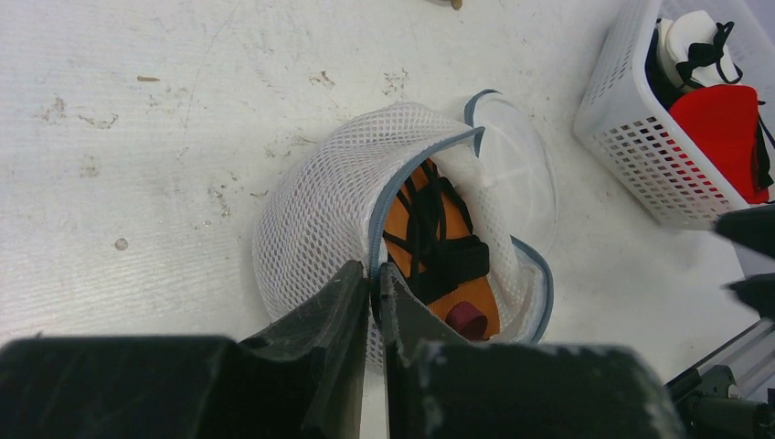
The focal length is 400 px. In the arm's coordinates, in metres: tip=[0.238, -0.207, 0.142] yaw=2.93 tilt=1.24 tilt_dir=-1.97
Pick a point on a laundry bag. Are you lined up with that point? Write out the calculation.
Laundry bag: at (321, 221)
Going straight down, the gripper lands at: (283, 302)
Error right in the picture ≈ -0.014 m (measured in the arm's xy plane; from this camera angle, the point appears right of the landing spot)
Error up in the picture ≈ 0.022 m
Picture right, in the arm's axes = (cos(yaw), sin(yaw)) = (cos(2.93), sin(2.93)) = (-0.978, 0.210)
Picture up, in the arm's axes = (-sin(yaw), cos(yaw)) = (-0.210, -0.978)
Move = error right × picture right + error up × picture up = -0.014 × (-0.978, 0.210) + 0.022 × (-0.210, -0.978) = (0.009, -0.024) m
Target = tip + move = (0.238, -0.207) + (0.009, -0.024) = (0.247, -0.231) m
Distance to move = √(0.009² + (-0.024)²) = 0.026 m
Lined up (within 0.02 m)? 0.026 ≥ 0.02, so no
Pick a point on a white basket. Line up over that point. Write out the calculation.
White basket: at (625, 128)
Going straight down, the gripper lands at: (283, 302)
Error right in the picture ≈ 0.310 m
Error up in the picture ≈ 0.181 m
Picture right, in the arm's axes = (cos(yaw), sin(yaw)) = (cos(2.93), sin(2.93)) = (-0.978, 0.210)
Picture up, in the arm's axes = (-sin(yaw), cos(yaw)) = (-0.210, -0.978)
Move = error right × picture right + error up × picture up = 0.310 × (-0.978, 0.210) + 0.181 × (-0.210, -0.978) = (-0.341, -0.112) m
Target = tip + move = (0.238, -0.207) + (-0.341, -0.112) = (-0.103, -0.319) m
Distance to move = √((-0.341)² + (-0.112)²) = 0.359 m
Lined up already (within 0.02 m)? 0.359 ≥ 0.02, so no
